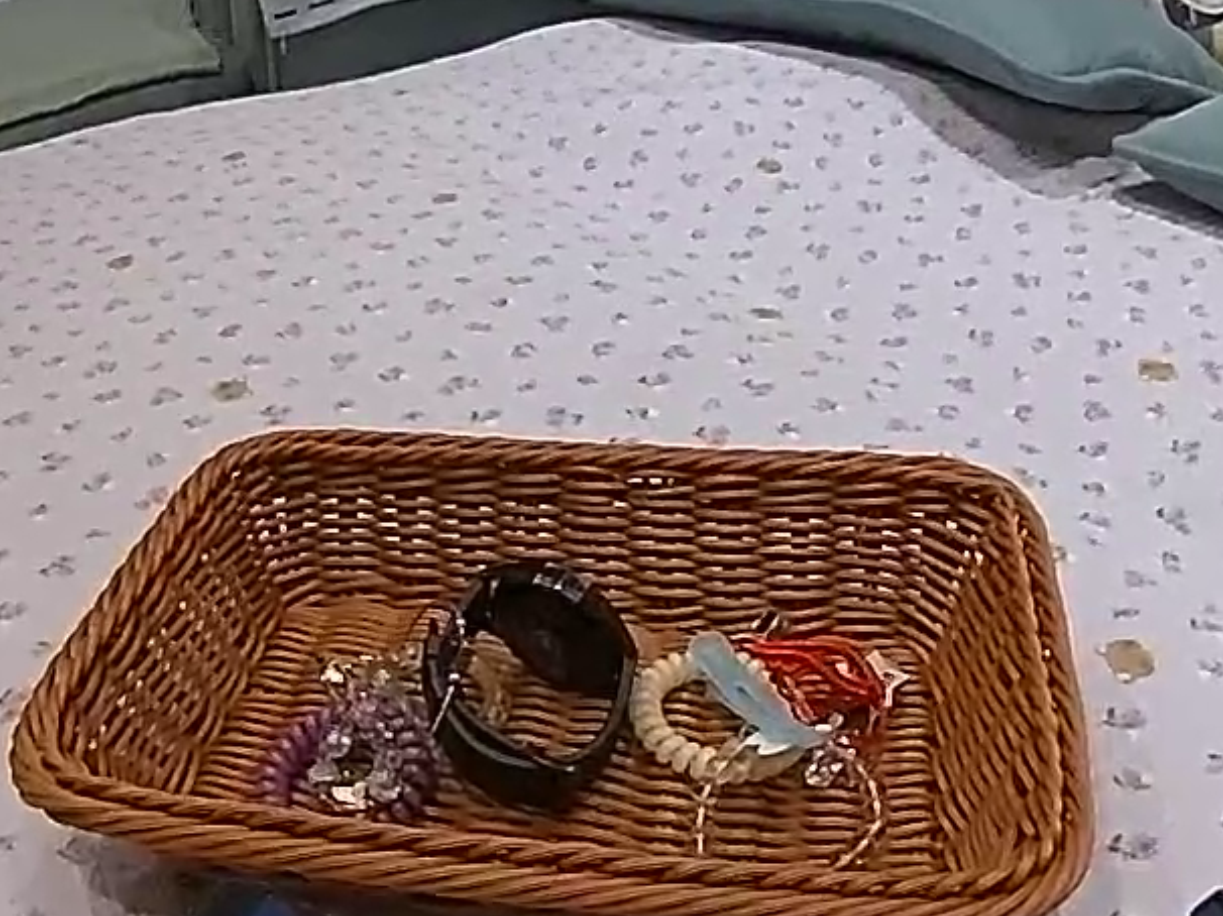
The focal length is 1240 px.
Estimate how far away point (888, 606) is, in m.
0.429
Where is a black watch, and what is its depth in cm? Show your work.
Pixel: (551, 616)
Edge pixels: (452, 764), (610, 605)
Apparent size = √((610 - 452)² + (764 - 605)²) = 224 px
Actual size ≈ 6.6 cm
Distance from the camera = focal length × actual size / apparent size = 1240 × 6.6 / 224 = 36.5 cm
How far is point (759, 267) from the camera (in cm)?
74.8
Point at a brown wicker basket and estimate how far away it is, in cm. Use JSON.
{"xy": [305, 543], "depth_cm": 43.7}
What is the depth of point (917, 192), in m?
0.816
